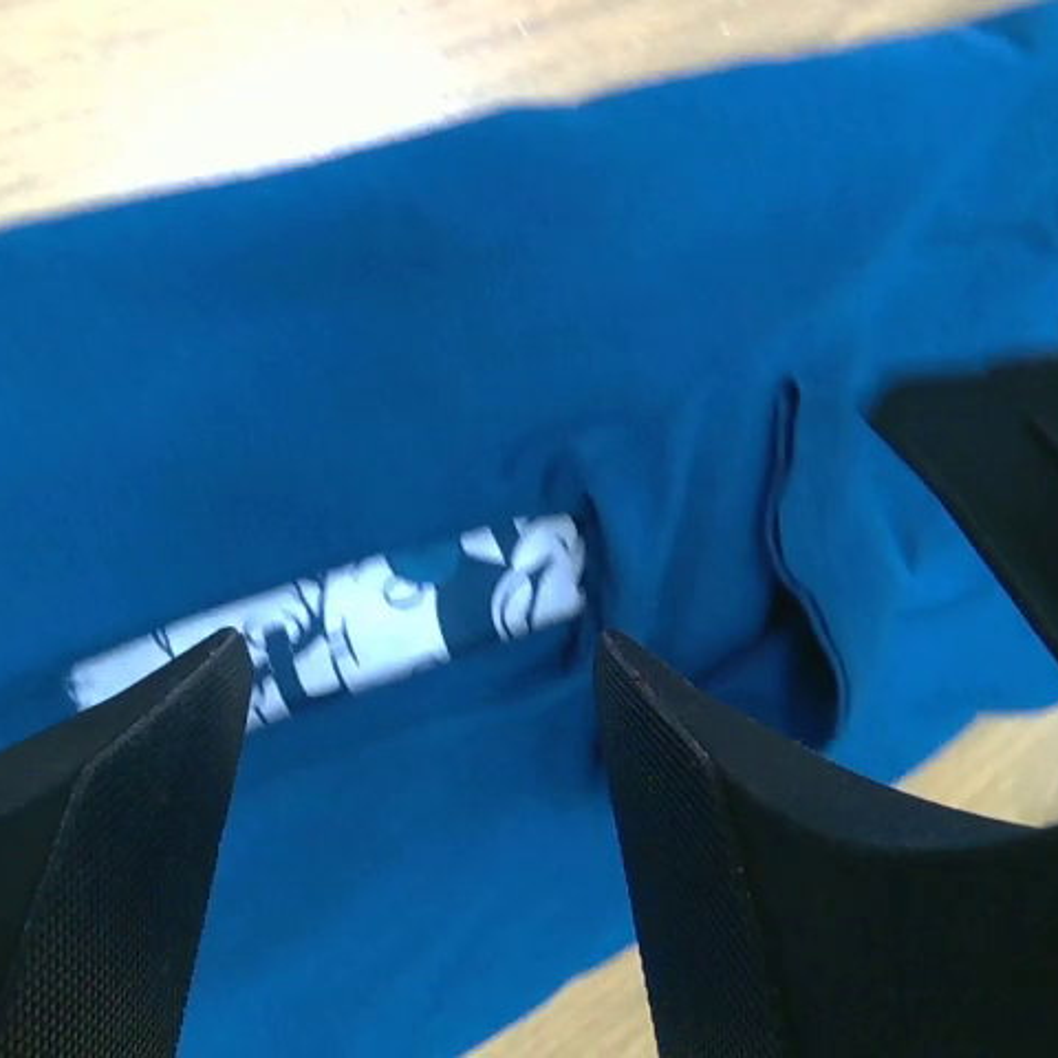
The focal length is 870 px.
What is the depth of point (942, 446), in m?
0.17
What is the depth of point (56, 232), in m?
0.16
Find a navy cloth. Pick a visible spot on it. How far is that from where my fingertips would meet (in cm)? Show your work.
Where the fingertips would meet: at (416, 648), depth ≈ 14.9 cm
Navy cloth: at (627, 314), depth ≈ 19.8 cm
Ahead = object depth - fingertip depth = 19.8 - 14.9 = 4.9 cm
Right of the fingertips ≈ 4.6 cm
Down from the fingertips ≈ -7.0 cm
Total distance = sqrt(ahead^2 + right^2 + down^2) = sqrt(4.9^2 + 4.6^2 + (-7.0)^2) = 9.7 cm
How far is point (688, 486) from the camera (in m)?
0.21
